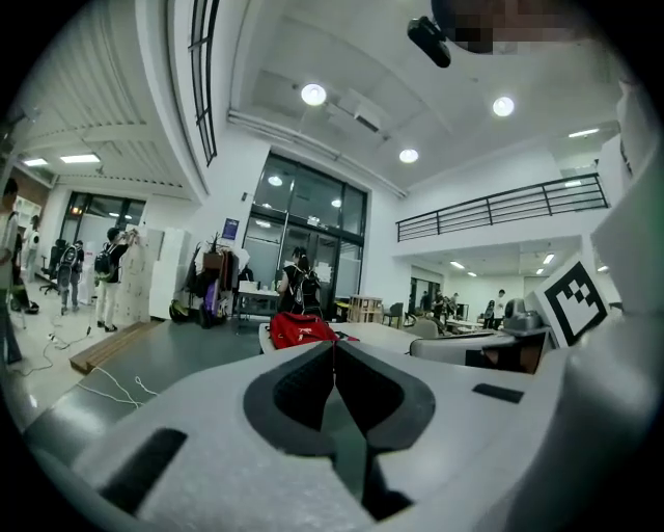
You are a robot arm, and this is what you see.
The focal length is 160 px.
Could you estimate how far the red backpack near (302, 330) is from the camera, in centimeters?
Close to 79.8 cm.
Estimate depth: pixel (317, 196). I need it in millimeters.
Looks like 4196 mm.
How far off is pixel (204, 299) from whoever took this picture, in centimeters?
It's 223.3 cm away.
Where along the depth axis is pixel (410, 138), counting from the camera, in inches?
The depth is 122.2 in.
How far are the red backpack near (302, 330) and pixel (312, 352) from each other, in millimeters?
It comes to 786 mm.
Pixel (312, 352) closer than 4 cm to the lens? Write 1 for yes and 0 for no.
0
